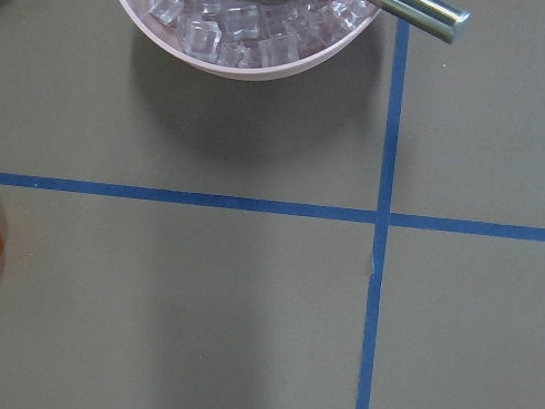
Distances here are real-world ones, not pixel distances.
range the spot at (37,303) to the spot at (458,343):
0.343 m
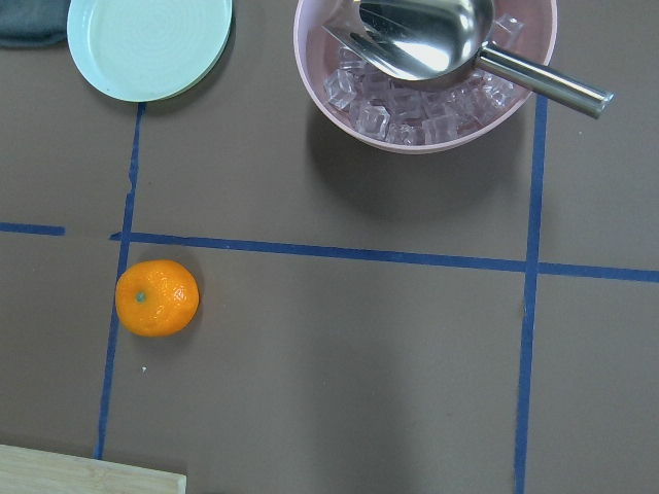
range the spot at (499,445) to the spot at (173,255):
0.358 m
